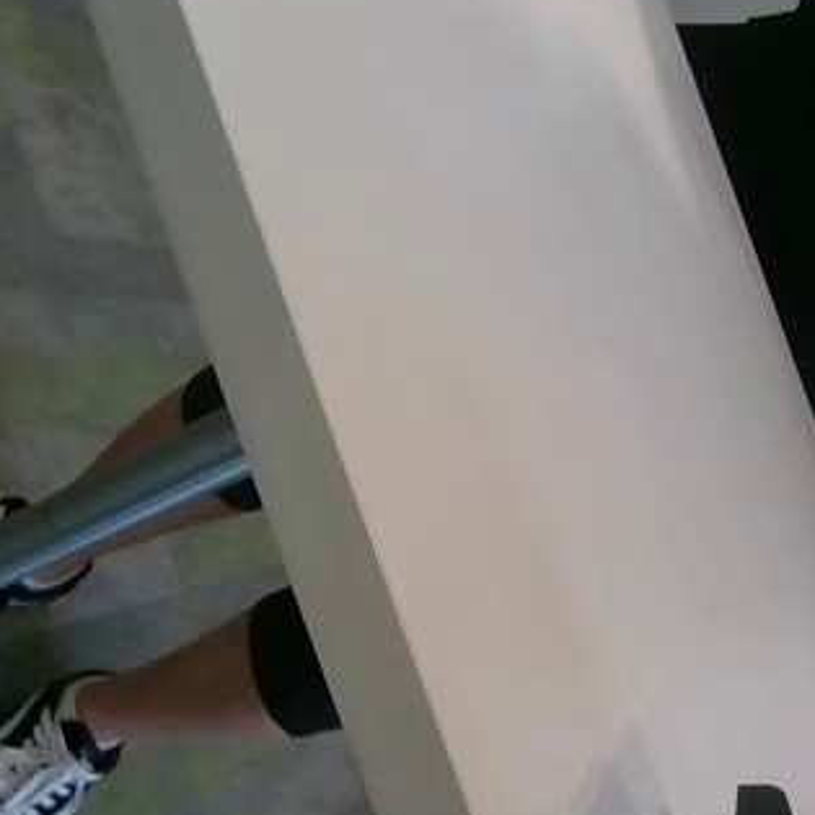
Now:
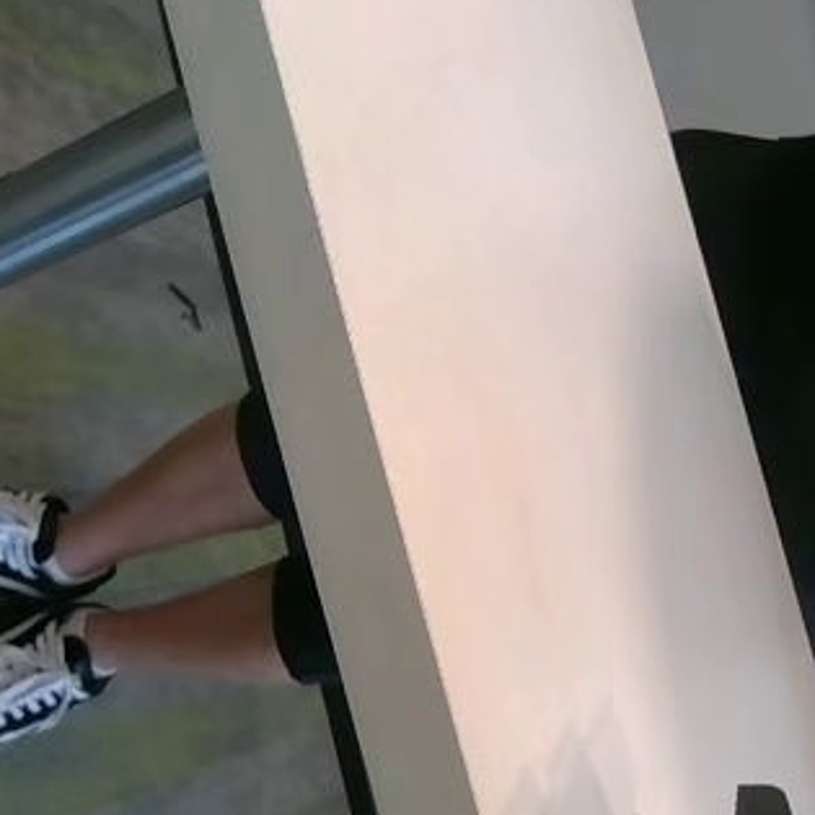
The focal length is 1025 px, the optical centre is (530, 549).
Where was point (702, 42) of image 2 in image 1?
out of view
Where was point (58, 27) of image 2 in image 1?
[94, 58]
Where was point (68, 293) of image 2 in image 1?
[141, 311]
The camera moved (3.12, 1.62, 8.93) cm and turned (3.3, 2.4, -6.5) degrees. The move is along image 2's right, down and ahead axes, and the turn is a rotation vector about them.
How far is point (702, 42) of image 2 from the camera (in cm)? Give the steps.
Same point in image 1: out of view, so can't triangulate
Estimated depth: about 121.6 cm
